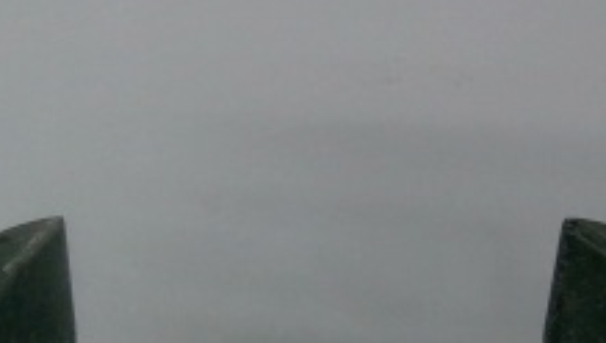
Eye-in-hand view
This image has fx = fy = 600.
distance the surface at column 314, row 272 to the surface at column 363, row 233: 15 millimetres
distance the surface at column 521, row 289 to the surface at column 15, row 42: 173 millimetres
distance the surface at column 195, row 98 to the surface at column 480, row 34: 81 millimetres
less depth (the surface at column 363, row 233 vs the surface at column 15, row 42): the surface at column 363, row 233
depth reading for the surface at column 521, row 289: 127 millimetres
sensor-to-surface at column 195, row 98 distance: 171 millimetres
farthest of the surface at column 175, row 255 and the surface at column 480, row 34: the surface at column 480, row 34
